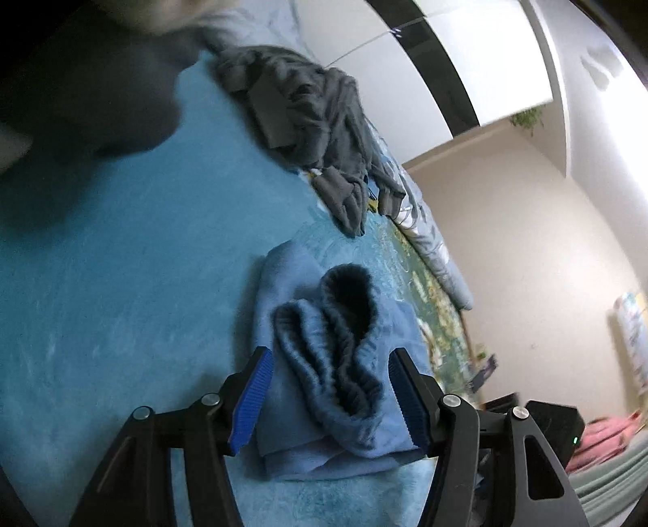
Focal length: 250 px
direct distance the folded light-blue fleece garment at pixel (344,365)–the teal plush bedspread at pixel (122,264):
14 centimetres
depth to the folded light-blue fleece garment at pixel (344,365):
13 centimetres
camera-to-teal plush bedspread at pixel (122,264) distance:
10 centimetres
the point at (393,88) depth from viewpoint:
131 centimetres
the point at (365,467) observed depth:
15 centimetres
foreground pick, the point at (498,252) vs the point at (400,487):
The point at (400,487)
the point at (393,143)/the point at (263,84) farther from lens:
The point at (393,143)
